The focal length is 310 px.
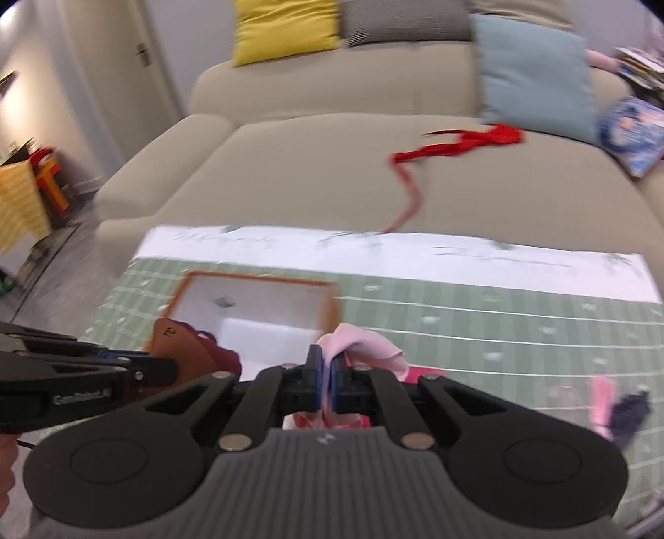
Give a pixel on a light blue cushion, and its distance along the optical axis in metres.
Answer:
(536,71), 0.633 metres

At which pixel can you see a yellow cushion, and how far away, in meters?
(286, 29), 0.872 meters

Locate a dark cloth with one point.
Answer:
[628, 416]

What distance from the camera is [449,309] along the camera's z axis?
0.431 meters

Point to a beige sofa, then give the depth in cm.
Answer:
(314, 174), 73.3 cm

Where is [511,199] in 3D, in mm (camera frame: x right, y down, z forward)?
(389, -170, 560)

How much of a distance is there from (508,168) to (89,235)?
90.76 inches

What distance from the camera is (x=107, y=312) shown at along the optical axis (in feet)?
1.795

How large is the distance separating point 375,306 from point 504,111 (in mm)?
766

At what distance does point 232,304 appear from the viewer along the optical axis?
44.7 cm

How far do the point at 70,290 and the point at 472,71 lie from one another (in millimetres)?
2157

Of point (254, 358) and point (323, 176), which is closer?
point (254, 358)

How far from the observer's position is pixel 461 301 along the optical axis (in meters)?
0.435

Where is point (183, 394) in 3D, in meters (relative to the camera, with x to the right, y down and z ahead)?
(-0.042, 0.034, 0.080)

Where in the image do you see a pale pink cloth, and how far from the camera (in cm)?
(366,347), 14.1 cm

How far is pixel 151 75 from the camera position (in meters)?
2.024

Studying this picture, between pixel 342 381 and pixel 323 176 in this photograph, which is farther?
pixel 323 176

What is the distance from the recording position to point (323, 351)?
0.431 feet

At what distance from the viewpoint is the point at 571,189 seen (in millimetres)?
546

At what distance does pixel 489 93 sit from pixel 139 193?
112.7 cm

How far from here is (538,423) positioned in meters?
0.061
